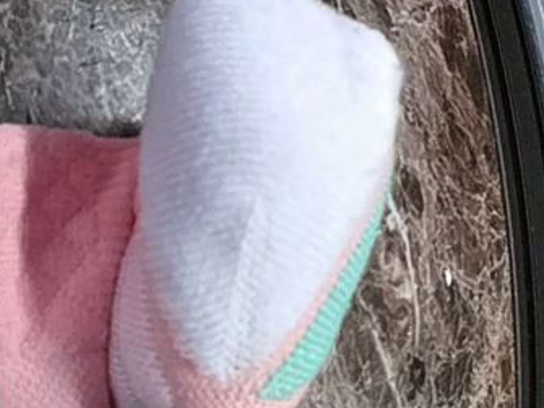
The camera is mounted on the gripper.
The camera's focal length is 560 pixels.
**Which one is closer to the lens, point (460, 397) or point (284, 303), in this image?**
Point (284, 303)

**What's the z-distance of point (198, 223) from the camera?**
Roughly 0.073 m

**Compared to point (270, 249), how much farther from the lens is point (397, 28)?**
Roughly 0.097 m

